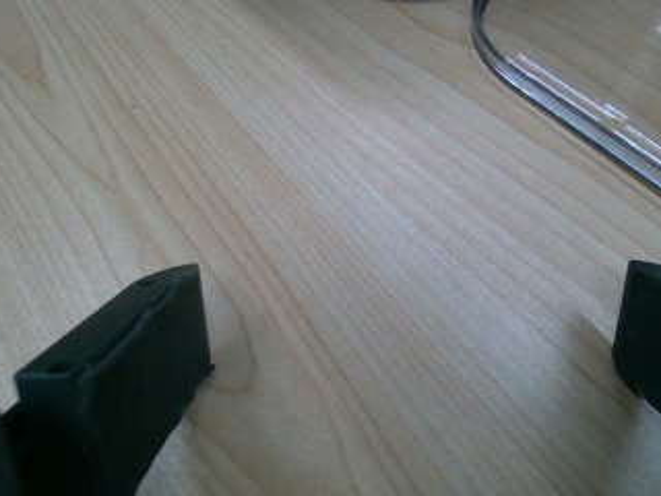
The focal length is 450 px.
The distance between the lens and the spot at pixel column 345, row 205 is 11.6 centimeters.
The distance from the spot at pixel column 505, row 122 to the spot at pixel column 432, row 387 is 7.8 centimeters.
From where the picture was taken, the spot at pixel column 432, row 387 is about 9.4 centimeters away.
